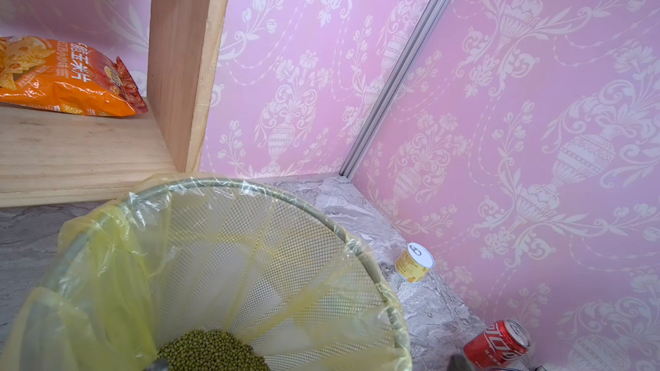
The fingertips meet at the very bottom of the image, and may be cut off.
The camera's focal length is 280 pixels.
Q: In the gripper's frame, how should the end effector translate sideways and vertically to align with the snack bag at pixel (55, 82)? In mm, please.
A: 269 left, then 67 up
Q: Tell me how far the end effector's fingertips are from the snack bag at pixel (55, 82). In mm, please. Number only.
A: 380
